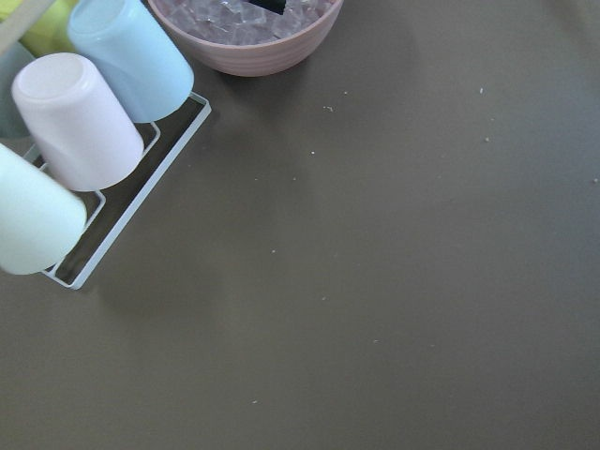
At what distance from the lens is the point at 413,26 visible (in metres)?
0.50

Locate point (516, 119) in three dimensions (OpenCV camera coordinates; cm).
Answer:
(22.9, -11.5, 46.2)

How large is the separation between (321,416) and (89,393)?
8.06 inches

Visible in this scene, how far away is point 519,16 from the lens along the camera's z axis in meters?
0.50

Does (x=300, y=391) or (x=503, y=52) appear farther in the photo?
(x=503, y=52)

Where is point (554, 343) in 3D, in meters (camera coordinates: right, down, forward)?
(0.228, 0.104, 0.391)

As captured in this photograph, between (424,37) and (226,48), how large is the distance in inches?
9.53

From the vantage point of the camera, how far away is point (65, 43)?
0.32 meters

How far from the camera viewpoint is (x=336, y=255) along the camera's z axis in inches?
16.52

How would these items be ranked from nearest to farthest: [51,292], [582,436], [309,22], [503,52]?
[582,436]
[51,292]
[309,22]
[503,52]

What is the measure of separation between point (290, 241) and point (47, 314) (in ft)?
0.78

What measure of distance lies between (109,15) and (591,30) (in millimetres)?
511

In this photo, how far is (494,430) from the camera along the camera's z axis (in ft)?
1.21

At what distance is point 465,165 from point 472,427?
0.809ft

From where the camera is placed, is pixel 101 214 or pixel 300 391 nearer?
pixel 300 391

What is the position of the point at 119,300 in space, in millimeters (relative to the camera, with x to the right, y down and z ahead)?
(-170, 68, 409)

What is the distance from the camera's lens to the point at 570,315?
0.40m

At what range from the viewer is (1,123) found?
33.3 centimetres

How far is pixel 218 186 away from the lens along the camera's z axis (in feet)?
1.46

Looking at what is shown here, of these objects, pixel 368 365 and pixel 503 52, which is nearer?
pixel 368 365

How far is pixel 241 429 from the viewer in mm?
373

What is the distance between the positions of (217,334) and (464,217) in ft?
0.86

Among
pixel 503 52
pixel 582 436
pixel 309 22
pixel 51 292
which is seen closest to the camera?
pixel 582 436
